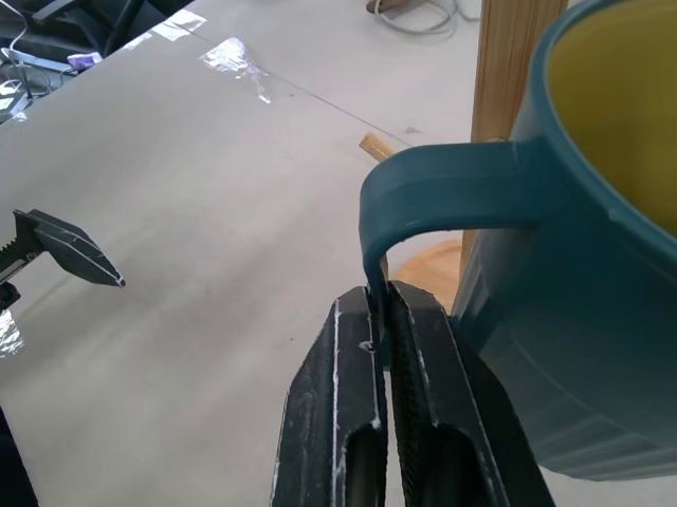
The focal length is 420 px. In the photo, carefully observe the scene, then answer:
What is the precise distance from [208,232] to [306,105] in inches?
6.66

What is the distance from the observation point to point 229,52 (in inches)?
19.93

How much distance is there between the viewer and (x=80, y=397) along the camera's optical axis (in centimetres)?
30.5

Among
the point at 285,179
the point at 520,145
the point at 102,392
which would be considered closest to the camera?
the point at 520,145

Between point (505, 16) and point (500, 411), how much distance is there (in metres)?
0.10

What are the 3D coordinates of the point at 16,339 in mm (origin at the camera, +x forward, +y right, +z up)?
(346, -266, -73)

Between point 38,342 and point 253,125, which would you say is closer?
point 38,342

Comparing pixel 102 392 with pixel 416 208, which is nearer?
pixel 416 208

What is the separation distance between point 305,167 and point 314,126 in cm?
5.5

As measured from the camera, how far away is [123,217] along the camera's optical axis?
39.2 centimetres

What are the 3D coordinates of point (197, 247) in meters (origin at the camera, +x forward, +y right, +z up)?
(0.354, -0.115, 0.004)

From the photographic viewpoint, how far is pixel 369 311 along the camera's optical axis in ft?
0.26

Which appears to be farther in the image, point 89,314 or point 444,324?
point 89,314

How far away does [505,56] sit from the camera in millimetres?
116

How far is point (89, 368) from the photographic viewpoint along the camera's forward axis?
1.039ft

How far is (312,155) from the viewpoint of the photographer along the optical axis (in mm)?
386

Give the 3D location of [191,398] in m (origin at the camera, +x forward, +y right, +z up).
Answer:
(0.286, -0.097, -0.100)

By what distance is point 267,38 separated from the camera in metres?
0.50

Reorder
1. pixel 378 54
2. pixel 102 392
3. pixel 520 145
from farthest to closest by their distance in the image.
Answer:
1. pixel 378 54
2. pixel 102 392
3. pixel 520 145

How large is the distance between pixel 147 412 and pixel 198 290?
3.71 inches

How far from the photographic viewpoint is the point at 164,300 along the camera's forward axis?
1.092 feet

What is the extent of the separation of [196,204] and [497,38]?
318 mm
